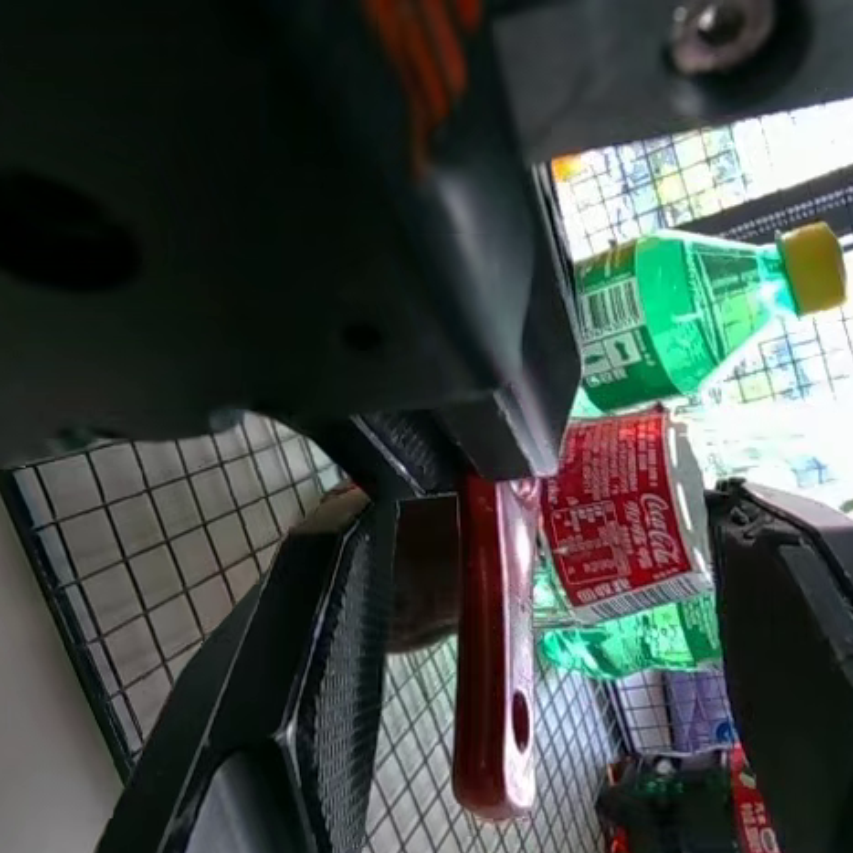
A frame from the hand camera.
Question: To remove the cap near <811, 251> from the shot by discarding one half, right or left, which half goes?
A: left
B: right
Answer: B

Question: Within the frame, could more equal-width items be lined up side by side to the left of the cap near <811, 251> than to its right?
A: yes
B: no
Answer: A

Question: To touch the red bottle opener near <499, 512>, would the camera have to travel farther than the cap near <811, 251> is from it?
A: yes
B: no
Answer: B

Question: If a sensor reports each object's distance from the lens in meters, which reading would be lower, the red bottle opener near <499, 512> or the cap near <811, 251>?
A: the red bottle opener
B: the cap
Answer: A

